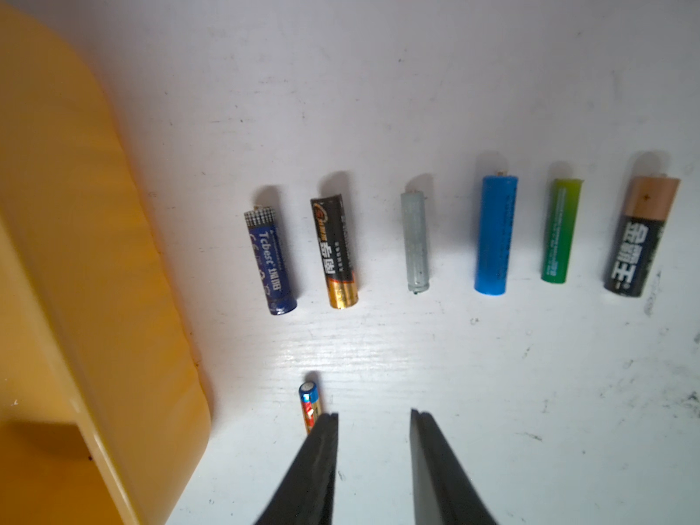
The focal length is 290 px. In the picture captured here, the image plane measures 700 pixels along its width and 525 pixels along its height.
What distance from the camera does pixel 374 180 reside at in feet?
0.436

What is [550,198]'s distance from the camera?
0.125 metres

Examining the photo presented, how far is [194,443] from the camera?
0.159 meters

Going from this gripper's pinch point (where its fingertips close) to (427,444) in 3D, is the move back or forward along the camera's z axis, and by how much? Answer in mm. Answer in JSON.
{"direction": "back", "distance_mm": 19}

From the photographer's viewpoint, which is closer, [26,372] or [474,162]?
[474,162]

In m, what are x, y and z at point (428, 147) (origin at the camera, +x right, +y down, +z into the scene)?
(0.035, -0.047, 0.126)

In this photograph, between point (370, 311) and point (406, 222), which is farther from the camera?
point (370, 311)

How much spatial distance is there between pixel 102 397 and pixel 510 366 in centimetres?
17.4

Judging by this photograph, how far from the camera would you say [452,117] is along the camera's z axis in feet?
0.400

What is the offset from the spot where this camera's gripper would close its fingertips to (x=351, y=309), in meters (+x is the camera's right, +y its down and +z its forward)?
(-0.006, -0.028, 0.056)

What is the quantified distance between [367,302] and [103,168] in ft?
0.409

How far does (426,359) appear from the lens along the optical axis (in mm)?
153

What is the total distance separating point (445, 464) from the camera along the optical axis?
69 mm

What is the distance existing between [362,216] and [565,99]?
0.095m

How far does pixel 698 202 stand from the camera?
0.384 ft

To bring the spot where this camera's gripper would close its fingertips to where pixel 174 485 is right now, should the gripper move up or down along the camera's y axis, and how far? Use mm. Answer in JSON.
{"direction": "down", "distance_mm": 44}

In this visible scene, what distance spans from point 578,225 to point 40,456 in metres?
0.331

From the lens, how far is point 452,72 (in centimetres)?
11.8

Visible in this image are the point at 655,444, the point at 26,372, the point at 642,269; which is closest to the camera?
the point at 642,269

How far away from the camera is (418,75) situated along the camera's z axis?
120mm

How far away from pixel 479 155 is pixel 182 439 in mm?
187

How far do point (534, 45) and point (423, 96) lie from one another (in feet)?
0.152

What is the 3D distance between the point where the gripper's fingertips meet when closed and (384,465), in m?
0.101

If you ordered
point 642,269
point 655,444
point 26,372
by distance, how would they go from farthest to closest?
point 26,372, point 655,444, point 642,269

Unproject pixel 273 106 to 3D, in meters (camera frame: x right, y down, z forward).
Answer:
(-0.033, -0.064, 0.130)

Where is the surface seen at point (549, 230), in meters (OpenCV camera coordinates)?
(0.089, -0.013, 0.125)
